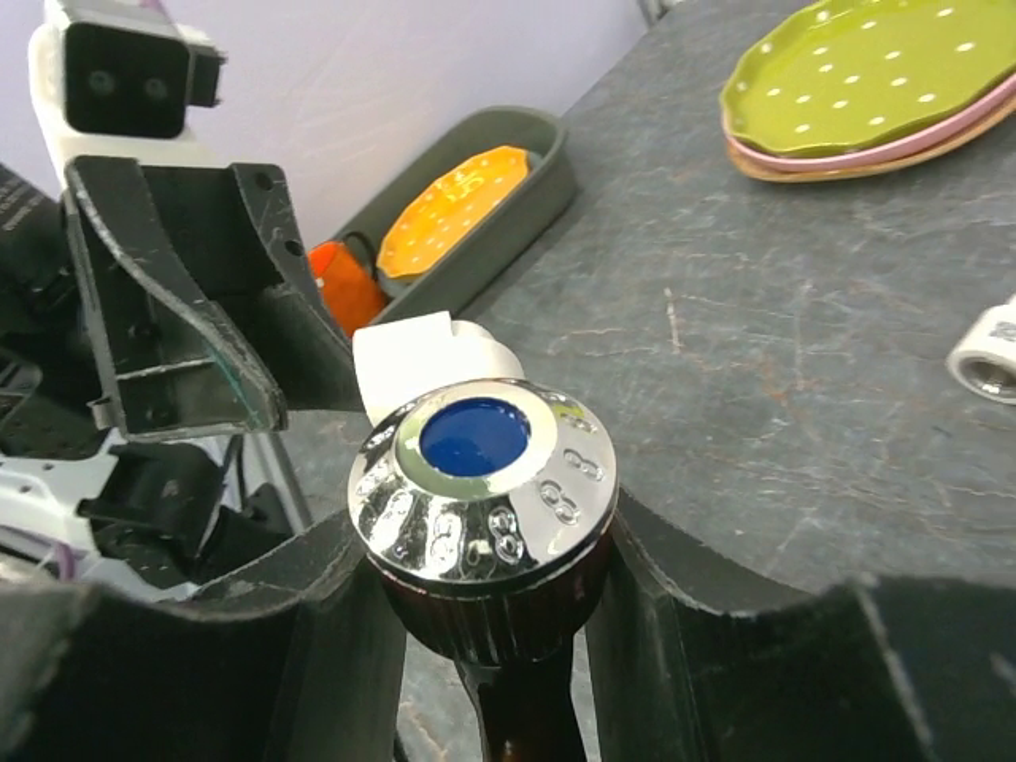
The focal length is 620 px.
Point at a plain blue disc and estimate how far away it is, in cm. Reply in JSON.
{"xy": [478, 435], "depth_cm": 9.0}
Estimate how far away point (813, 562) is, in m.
0.292
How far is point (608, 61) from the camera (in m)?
0.831
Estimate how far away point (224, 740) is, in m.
0.049
